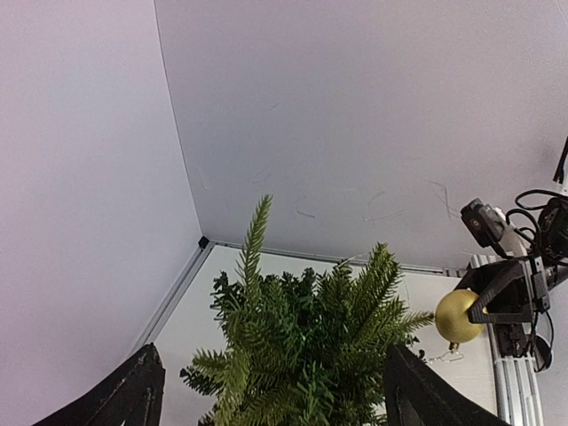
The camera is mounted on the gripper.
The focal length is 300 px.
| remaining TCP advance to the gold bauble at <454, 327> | 10.9 centimetres |
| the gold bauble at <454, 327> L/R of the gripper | right |
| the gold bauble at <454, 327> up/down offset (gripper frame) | 12.2 centimetres down |
